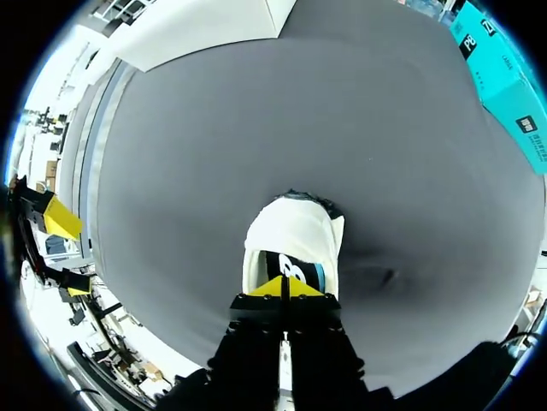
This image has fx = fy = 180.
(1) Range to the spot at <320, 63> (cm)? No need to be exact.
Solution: about 18 centimeters
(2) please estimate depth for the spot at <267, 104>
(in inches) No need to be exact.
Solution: about 8 inches
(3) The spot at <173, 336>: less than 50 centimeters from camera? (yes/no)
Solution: yes
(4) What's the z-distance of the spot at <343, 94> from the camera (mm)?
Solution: about 184 millimeters
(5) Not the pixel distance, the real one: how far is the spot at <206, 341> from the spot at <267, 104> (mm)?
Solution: about 408 millimeters
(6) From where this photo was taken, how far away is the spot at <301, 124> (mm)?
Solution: about 196 millimeters
